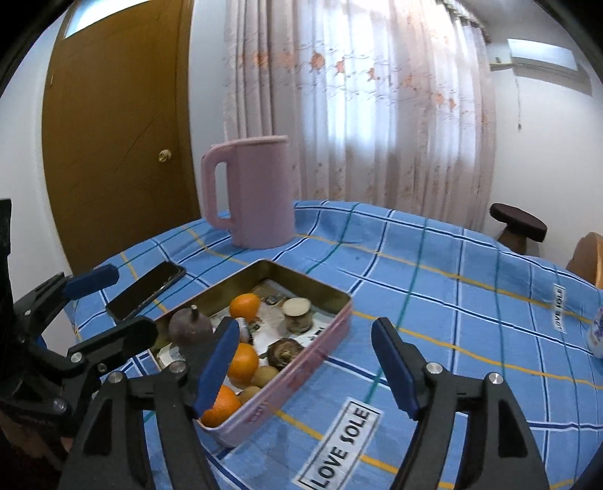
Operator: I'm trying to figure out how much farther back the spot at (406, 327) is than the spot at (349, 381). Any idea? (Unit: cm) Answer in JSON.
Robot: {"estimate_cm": 5.6}
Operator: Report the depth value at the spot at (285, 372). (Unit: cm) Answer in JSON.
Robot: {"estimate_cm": 16.9}
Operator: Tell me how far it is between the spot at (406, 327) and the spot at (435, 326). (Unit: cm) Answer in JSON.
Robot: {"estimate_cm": 4.2}
